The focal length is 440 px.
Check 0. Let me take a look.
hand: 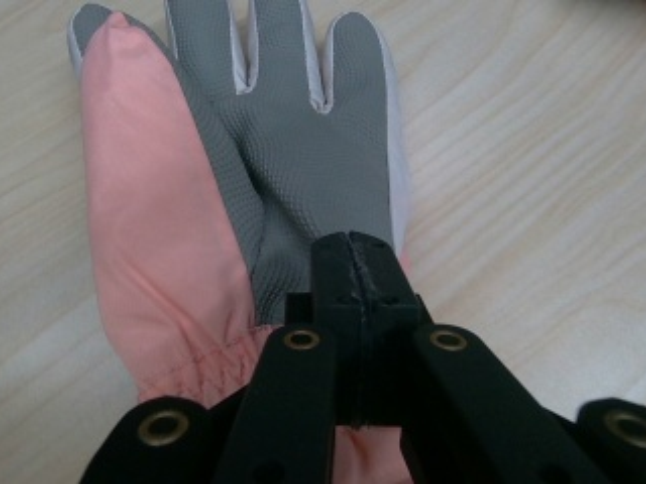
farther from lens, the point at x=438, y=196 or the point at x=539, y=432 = point at x=438, y=196
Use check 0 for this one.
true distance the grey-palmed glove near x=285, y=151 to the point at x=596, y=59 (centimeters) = 15
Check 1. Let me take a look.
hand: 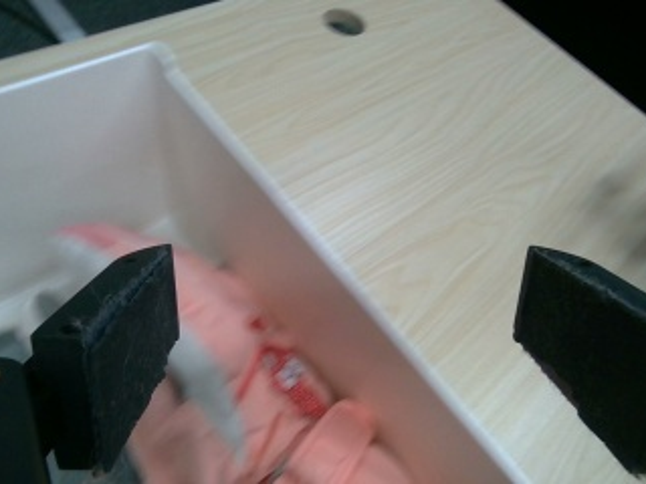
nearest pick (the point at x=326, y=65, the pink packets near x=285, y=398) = pink packets near x=285, y=398
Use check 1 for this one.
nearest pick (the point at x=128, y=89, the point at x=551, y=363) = point at x=551, y=363
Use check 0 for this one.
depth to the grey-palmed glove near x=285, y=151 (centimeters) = 15
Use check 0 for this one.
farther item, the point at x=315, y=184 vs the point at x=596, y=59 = point at x=596, y=59
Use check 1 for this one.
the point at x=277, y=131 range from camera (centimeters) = 39
